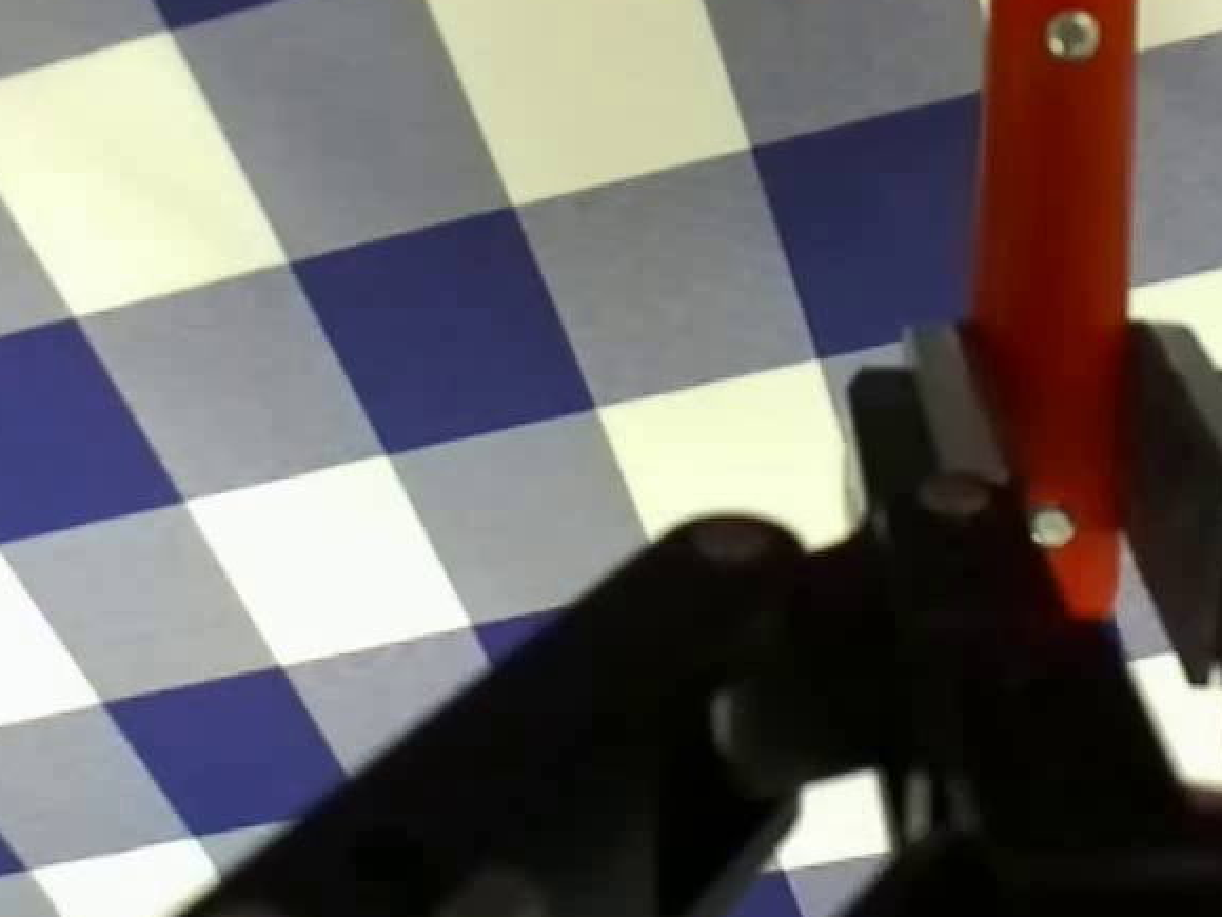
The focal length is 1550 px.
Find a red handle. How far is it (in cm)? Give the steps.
Location: (1056, 201)
Edge pixels: (979, 218), (1130, 225)
Size in the image = sqrt((1130 - 979)**2 + (225 - 218)**2) = 151 px
Real size ~ 1.5 cm
Depth = focal length * real size / size in the image = 1550 * 1.5 / 151 = 15.4 cm
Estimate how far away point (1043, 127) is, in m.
0.155
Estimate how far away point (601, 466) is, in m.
0.282
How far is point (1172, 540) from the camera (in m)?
0.141
